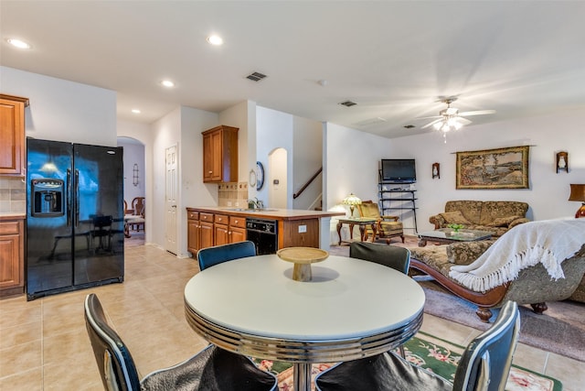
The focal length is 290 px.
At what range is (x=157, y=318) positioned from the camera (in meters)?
2.63

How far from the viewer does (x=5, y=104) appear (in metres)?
3.15

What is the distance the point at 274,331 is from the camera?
845 millimetres

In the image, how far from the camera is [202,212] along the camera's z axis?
15.2ft

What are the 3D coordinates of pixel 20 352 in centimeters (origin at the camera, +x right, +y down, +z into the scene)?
(-198, 114, 208)

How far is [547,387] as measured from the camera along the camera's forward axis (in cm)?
168

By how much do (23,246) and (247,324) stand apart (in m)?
3.70

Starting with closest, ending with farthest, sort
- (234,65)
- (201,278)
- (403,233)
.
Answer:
(201,278) < (234,65) < (403,233)

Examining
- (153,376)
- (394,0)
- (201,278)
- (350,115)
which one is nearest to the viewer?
(153,376)

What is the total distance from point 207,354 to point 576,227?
268cm

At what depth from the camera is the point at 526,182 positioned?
5.89 m

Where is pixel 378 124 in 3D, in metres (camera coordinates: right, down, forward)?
(1.92, -1.58, 6.34)

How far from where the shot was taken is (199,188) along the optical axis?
525 cm

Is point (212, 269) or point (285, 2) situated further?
point (285, 2)

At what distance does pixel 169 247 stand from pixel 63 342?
10.6 feet

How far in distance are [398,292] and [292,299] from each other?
0.44m

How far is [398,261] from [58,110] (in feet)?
14.9

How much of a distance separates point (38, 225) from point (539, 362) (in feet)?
15.4

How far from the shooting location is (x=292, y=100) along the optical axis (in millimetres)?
4645

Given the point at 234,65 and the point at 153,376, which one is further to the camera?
the point at 234,65

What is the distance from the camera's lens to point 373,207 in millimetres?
6730

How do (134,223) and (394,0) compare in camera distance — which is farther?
(134,223)

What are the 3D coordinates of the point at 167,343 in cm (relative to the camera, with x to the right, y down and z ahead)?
(-96, 114, 220)
